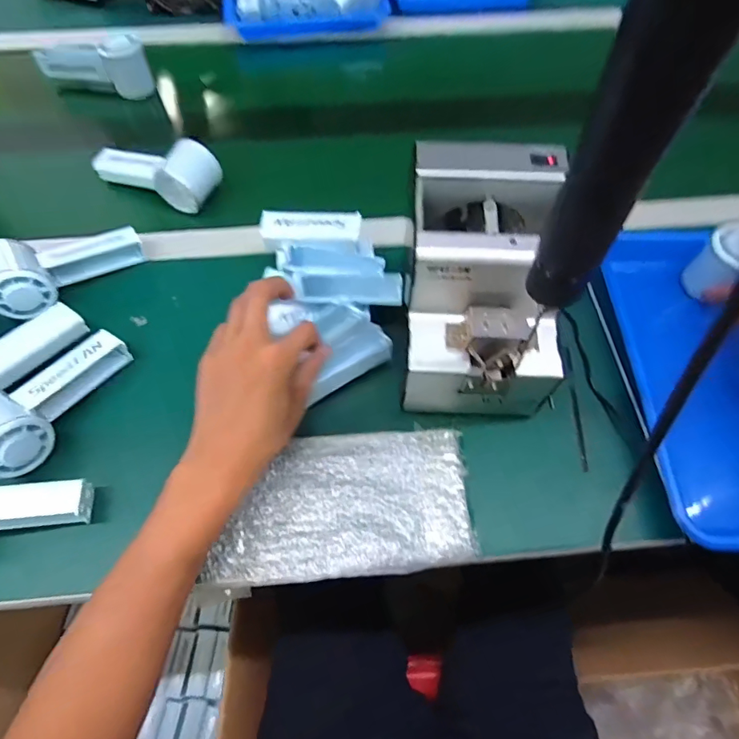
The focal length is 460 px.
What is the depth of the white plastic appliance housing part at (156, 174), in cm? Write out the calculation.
Edge pixels: (102, 149), (212, 193)
Actual span ≈ 13.9 cm
Span in pixels = √((212 - 102)² + (193 - 149)²) = 118 px
Depth = focal length · actual span / span in pixels = 460 · 13.9 / 118 = 54.2 cm
